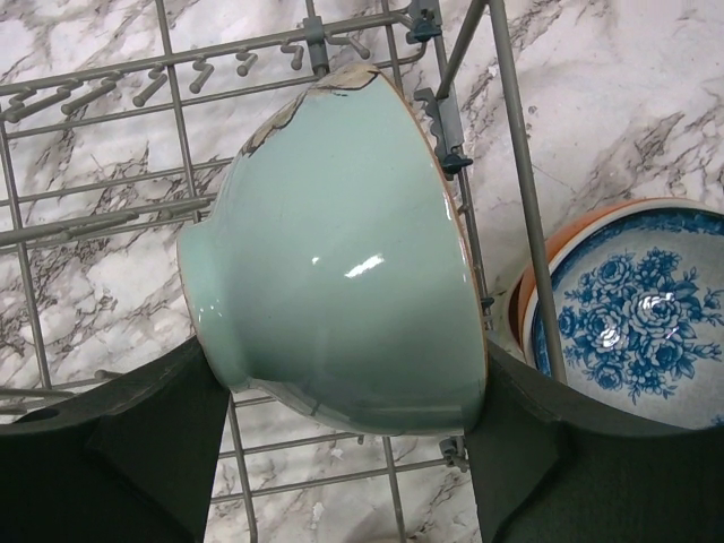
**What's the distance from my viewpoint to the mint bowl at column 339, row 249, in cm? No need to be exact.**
9 centimetres

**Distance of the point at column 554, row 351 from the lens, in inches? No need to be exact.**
6 inches

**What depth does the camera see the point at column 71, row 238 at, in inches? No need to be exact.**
12 inches

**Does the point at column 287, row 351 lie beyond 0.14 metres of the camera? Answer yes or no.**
no

